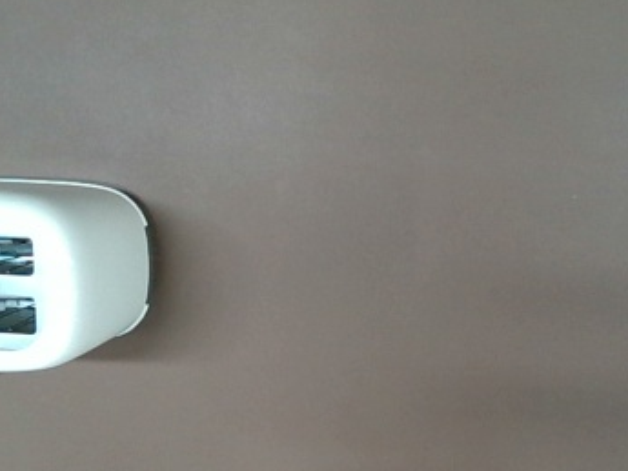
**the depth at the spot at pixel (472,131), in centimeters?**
61.2 cm

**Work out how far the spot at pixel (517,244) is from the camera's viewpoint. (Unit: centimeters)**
61.5 cm

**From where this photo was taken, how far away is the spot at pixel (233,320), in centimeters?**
64.4 cm

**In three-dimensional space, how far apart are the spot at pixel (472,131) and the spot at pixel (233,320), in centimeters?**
26.9 cm

